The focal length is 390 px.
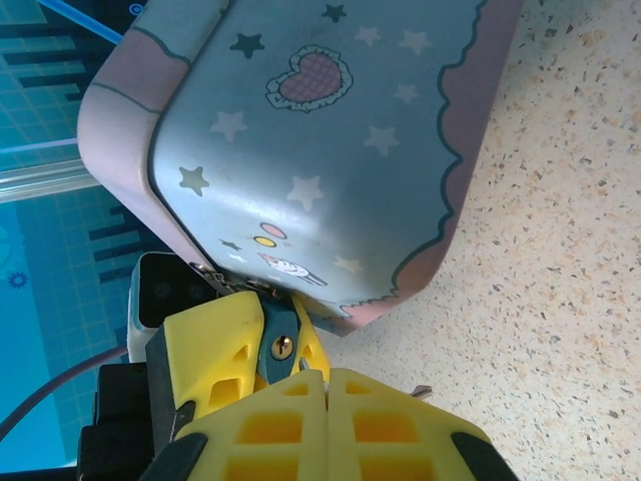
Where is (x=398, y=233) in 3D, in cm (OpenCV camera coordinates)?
(1.5, -0.2, 7.7)

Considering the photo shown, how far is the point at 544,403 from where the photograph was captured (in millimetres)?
203

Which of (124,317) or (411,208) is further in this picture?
(124,317)

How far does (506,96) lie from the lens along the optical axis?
0.580 feet

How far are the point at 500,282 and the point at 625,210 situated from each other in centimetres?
7.6

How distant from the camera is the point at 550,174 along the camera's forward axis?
6.57 inches

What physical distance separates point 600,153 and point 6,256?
33.90 inches

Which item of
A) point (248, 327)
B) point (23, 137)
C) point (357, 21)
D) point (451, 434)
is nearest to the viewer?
point (451, 434)

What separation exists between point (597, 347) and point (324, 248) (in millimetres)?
152

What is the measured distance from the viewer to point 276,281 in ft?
0.42

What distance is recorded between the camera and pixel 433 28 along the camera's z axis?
0.08 meters

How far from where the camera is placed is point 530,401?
0.694 feet

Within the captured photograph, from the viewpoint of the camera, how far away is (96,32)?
51.1 centimetres

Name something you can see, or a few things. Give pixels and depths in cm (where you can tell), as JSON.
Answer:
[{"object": "thin key", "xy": [422, 392]}, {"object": "tin", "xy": [321, 130], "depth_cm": 7.8}]

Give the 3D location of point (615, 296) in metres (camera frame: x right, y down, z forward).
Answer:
(0.117, 0.021, 0.154)

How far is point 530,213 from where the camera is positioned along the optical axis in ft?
0.60

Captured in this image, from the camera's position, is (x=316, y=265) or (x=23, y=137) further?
(x=23, y=137)

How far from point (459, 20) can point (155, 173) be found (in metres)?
0.07
